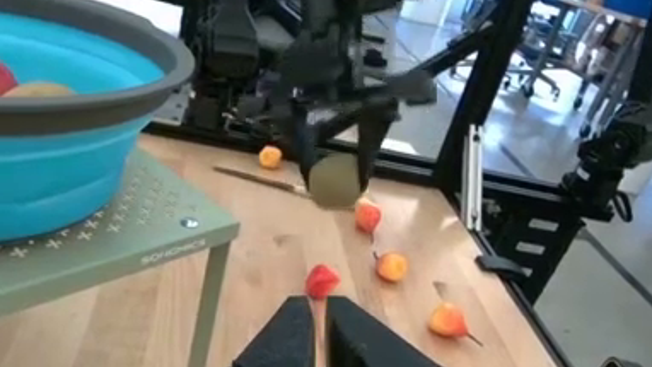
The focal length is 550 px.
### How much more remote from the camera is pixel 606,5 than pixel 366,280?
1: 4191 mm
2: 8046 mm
1

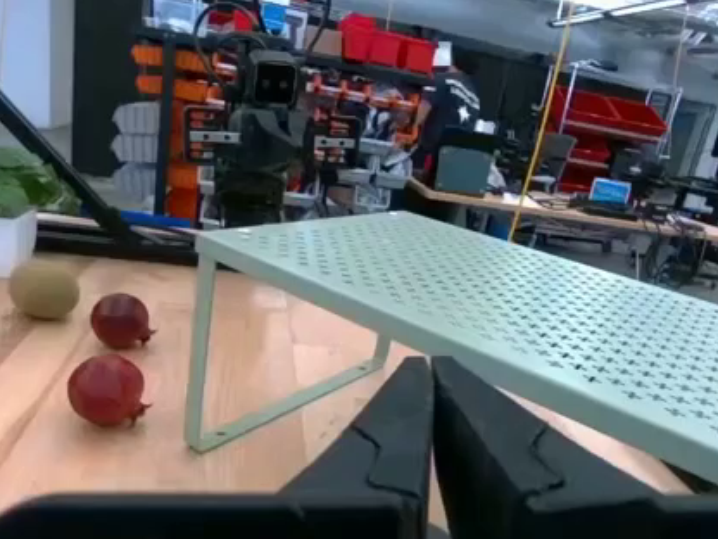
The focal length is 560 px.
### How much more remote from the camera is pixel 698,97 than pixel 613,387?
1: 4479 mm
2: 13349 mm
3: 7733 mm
1

